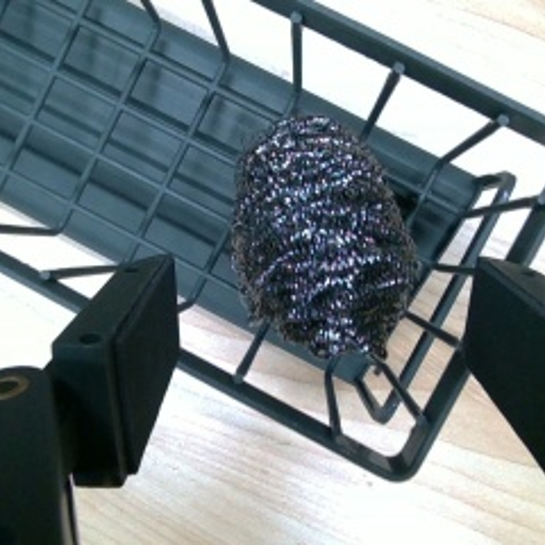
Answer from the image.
<question>From this photo, how wide is the steel-wool scrubber? Answer in a sentence.</question>
<answer>From the image, the width of the steel-wool scrubber is estimated at 4.9 cm.</answer>
